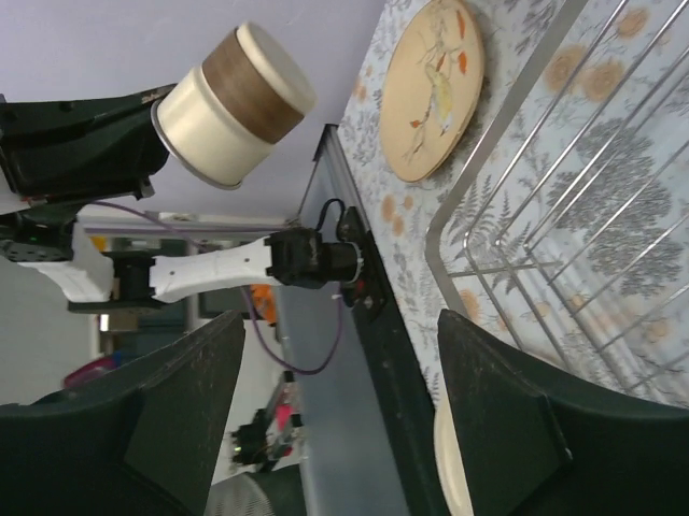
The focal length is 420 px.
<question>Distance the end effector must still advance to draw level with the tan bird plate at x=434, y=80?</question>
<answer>40.3 cm</answer>
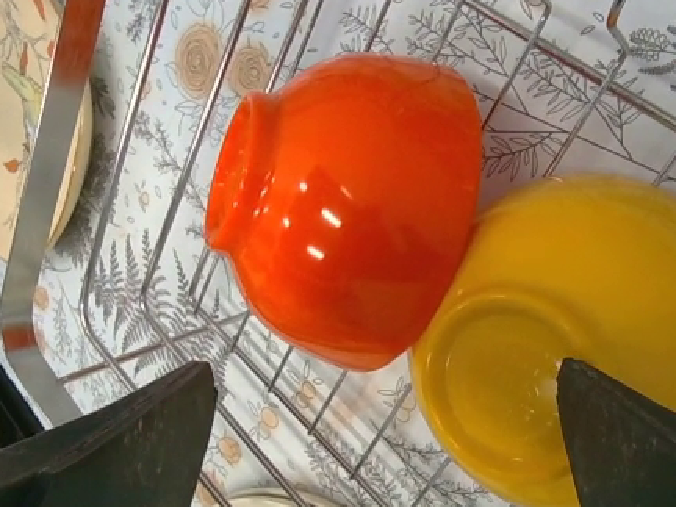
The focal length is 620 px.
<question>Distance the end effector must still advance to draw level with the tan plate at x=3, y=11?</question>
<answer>33.5 cm</answer>
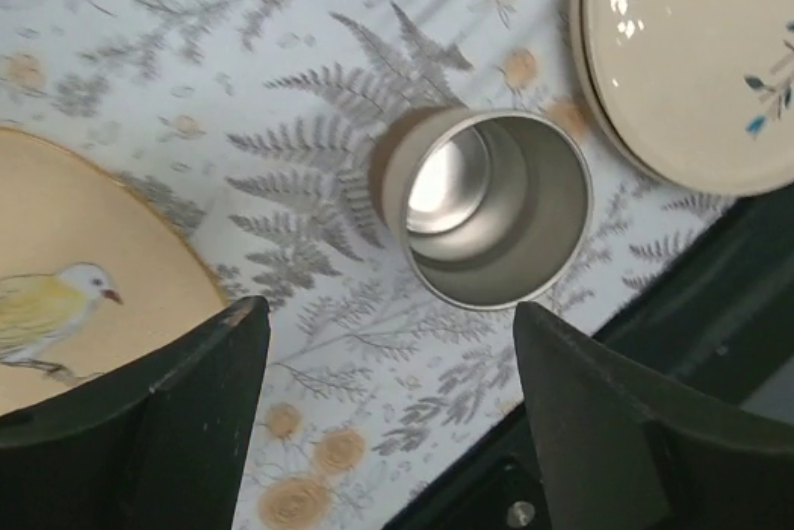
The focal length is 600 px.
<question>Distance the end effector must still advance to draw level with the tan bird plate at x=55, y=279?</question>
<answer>6.9 cm</answer>
